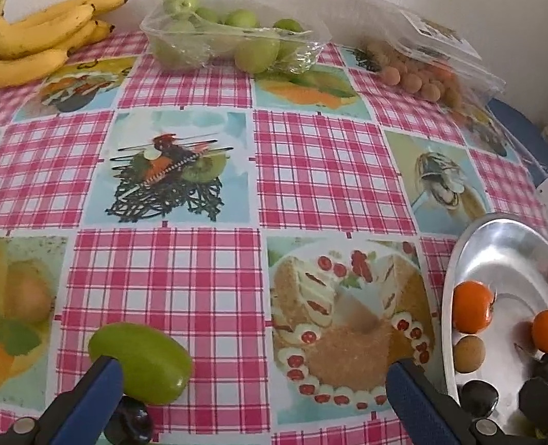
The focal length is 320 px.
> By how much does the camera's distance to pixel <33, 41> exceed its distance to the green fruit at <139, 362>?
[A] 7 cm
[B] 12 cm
[B]
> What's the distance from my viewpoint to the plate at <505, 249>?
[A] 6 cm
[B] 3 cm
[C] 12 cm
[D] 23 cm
[D]
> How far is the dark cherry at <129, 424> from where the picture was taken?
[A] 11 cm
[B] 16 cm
[A]
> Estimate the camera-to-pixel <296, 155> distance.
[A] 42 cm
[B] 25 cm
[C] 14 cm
[B]
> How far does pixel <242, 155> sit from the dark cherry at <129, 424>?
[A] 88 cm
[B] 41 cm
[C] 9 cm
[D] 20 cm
[D]
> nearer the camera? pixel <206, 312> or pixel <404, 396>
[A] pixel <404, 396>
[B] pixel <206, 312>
[A]
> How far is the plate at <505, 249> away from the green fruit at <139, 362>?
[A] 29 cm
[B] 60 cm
[A]
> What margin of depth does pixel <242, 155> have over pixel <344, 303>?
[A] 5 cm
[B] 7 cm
[A]
